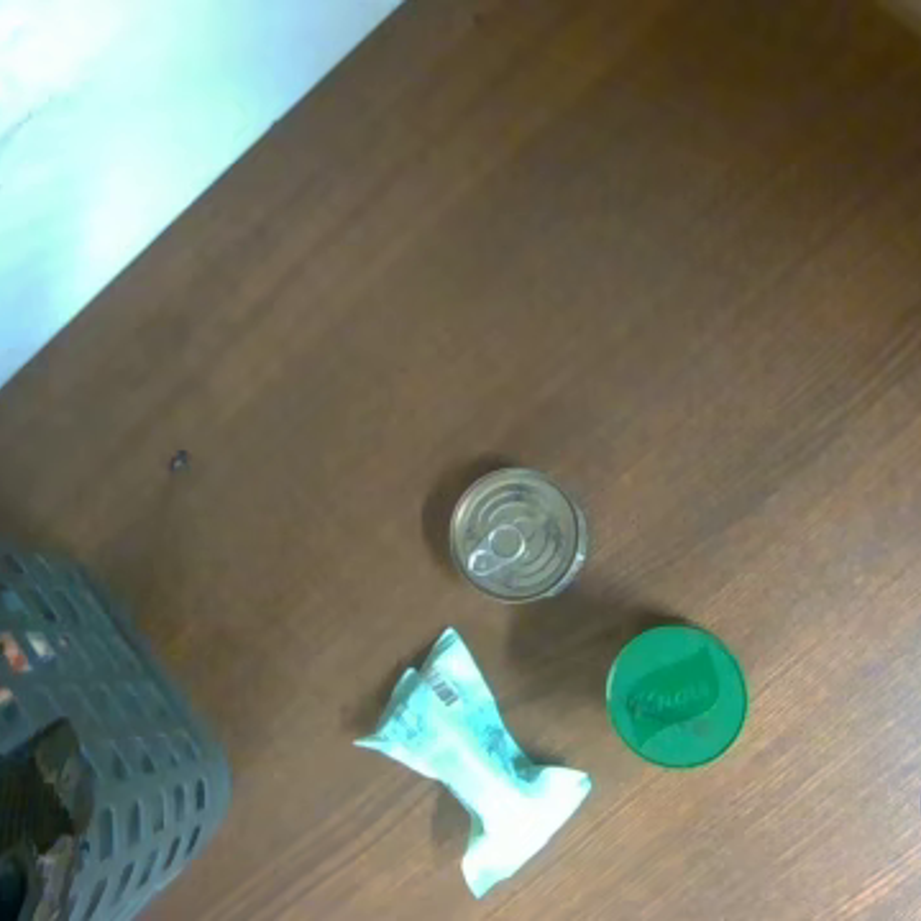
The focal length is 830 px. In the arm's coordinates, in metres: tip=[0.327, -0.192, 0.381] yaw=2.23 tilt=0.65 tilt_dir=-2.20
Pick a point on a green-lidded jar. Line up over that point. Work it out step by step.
Green-lidded jar: pixel (676, 689)
Going straight down, the gripper lands at: (651, 654)
Offset right in the picture ≈ 0.011 m
Offset up in the picture ≈ -0.015 m
Picture right, in the arm's axes = (cos(yaw), sin(yaw)) = (cos(2.23), sin(2.23)) = (-0.612, 0.790)
Picture up, in the arm's axes = (-sin(yaw), cos(yaw)) = (-0.790, -0.612)
Move = offset right · picture right + offset up · picture up = 0.011 · (-0.612, 0.790) + (-0.015) · (-0.790, -0.612) = (0.005, 0.018) m
Goal = tip + move = (0.327, -0.192) + (0.005, 0.018) = (0.332, -0.174) m
Length of the move = √(0.005² + 0.018²) = 0.019 m
Lined up to begin with (within 0.02 m)? 0.019 < 0.02, so yes
